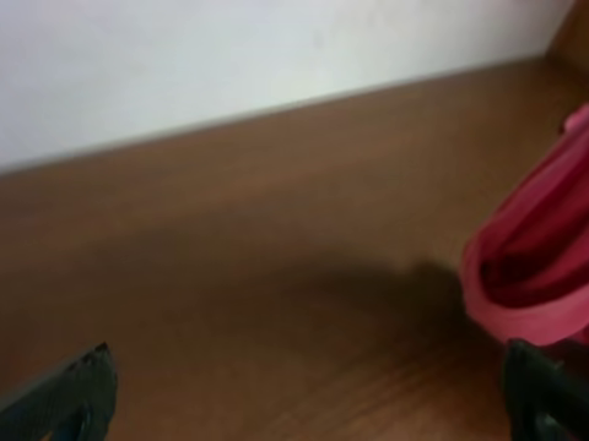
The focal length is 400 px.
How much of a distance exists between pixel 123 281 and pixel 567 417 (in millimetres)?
366

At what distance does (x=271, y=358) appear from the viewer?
33.6 centimetres

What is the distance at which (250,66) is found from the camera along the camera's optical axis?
52.5 cm

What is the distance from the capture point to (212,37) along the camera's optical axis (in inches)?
18.57

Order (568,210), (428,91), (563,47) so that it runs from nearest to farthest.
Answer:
(568,210) < (428,91) < (563,47)

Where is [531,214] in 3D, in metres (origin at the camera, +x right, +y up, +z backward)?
(0.150, 0.004, -0.244)

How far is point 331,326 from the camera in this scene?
0.36m

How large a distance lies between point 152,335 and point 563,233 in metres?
0.31

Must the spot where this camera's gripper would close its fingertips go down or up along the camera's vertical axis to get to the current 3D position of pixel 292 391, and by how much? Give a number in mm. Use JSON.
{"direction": "down", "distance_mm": 104}

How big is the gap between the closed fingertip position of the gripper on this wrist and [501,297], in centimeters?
21.2

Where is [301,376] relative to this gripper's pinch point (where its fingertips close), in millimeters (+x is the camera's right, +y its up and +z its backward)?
(3, -95, -233)

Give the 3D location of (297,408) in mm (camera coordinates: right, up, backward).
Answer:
(3, -148, -311)

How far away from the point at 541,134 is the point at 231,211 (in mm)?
510

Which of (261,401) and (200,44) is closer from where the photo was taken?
(261,401)

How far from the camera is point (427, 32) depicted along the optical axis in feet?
2.11

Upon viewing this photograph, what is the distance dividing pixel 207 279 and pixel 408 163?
30.7 centimetres

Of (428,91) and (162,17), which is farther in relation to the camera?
(428,91)

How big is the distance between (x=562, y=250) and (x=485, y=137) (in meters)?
0.41

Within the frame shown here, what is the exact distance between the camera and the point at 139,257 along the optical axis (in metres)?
0.39

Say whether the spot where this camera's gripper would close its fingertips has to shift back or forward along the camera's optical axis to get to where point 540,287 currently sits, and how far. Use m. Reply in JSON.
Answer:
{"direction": "forward", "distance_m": 0.144}

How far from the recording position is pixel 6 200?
421 millimetres

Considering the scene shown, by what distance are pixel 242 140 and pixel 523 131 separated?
442 millimetres

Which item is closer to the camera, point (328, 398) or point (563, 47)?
point (328, 398)

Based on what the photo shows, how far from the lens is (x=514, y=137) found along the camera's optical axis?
60.1 centimetres

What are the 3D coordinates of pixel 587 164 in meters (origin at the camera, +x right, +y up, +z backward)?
(0.159, 0.030, -0.209)

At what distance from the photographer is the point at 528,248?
247mm

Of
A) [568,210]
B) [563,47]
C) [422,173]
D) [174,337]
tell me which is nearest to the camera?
[568,210]
